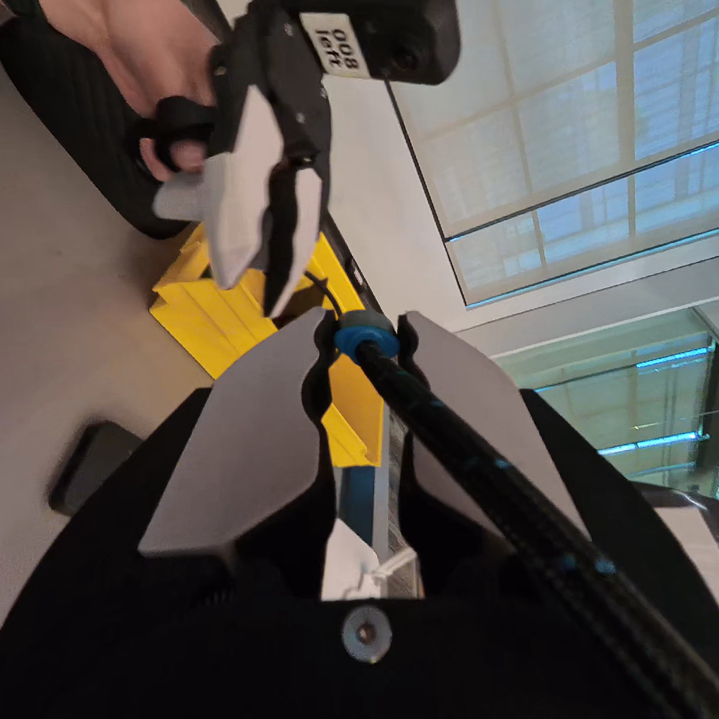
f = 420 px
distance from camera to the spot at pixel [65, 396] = 11 inches
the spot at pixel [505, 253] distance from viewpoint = 131 inches
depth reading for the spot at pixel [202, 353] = 16 inches
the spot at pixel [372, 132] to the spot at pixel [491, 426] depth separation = 102 inches
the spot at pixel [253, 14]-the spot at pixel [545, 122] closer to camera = The spot at pixel [253, 14]
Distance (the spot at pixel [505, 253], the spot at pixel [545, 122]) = 39 inches
